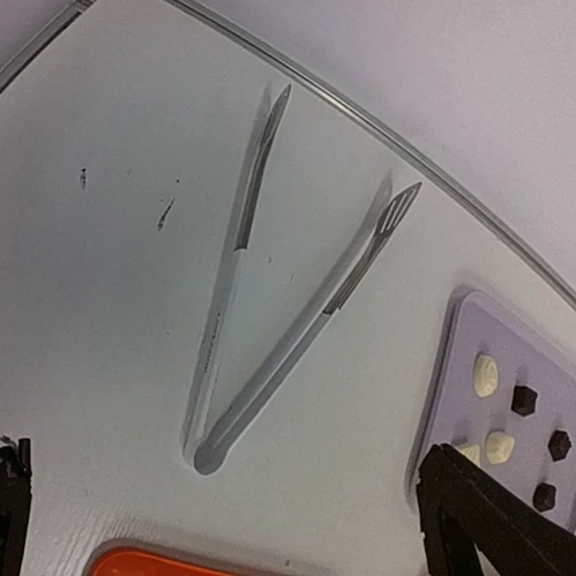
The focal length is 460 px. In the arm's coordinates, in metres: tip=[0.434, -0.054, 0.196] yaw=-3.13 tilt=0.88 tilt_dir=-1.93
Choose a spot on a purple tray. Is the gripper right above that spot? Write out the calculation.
Purple tray: pixel (486, 327)
Where the gripper would land: (100, 433)
Error right in the image ≈ 0.351 m
Error up in the image ≈ 0.082 m
Image right, in the arm's axes = (cos(yaw), sin(yaw)) = (cos(-3.13), sin(-3.13)) = (-1.000, -0.012)
Image up, in the arm's axes = (-sin(yaw), cos(yaw)) = (0.012, -1.000)
Move = error right * image right + error up * image up = 0.351 * (-1.000, -0.012) + 0.082 * (0.012, -1.000) = (-0.350, -0.086) m
New position = tip + move = (0.434, -0.054) + (-0.350, -0.086) = (0.084, -0.140) m
Length of the move = sqrt((-0.350)^2 + (-0.086)^2) = 0.360 m
Lined up (within 0.02 m)? 0.360 >= 0.02, so no
